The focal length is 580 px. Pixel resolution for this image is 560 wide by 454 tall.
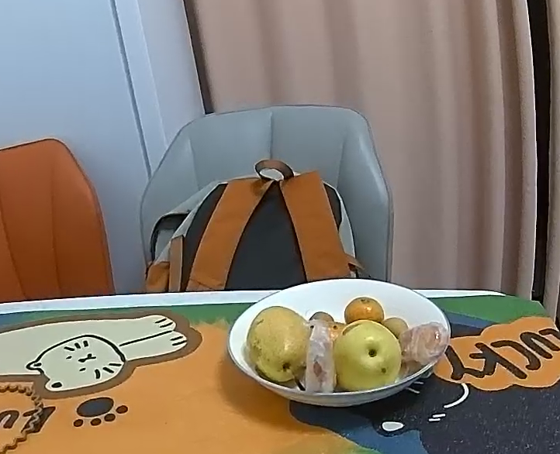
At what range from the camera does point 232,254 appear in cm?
92.5

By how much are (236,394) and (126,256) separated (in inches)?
35.43

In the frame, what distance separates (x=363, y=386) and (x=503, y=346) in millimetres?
183

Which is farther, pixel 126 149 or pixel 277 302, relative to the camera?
pixel 126 149

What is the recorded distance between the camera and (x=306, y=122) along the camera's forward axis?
1.057 metres

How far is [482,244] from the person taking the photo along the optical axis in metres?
1.726

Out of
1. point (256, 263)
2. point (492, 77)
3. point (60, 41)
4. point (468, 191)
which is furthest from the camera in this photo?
point (468, 191)

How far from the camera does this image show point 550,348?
52.3 cm

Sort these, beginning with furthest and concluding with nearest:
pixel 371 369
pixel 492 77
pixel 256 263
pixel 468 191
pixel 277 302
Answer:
pixel 468 191, pixel 492 77, pixel 256 263, pixel 277 302, pixel 371 369

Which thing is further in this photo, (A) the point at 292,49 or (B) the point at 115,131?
(A) the point at 292,49

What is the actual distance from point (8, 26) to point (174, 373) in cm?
103.9

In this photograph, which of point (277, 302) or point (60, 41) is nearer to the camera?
point (277, 302)

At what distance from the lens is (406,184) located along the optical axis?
168.8 centimetres

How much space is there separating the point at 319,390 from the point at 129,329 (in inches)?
11.63

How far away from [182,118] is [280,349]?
1058 millimetres

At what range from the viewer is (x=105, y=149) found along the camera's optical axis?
4.213 ft

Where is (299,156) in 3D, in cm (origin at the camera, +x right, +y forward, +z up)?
(3.5, 104.8, 12.9)

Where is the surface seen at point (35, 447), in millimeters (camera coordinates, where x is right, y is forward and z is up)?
(-218, 456, -192)

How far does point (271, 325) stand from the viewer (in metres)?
0.497

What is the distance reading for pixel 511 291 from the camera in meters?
1.752

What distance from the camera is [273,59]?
5.409ft

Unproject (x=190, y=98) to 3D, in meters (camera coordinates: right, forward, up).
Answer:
(-0.233, 1.532, 0.352)

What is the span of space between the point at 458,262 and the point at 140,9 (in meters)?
1.176
